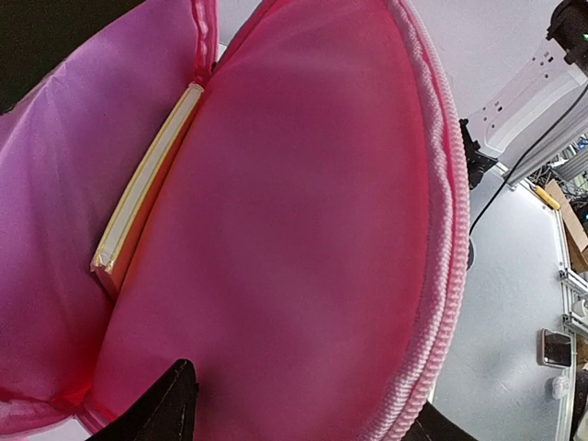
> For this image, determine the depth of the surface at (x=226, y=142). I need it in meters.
0.124 m.
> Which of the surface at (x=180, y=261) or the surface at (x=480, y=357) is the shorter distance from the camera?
The surface at (x=180, y=261).
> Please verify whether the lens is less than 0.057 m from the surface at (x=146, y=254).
No.
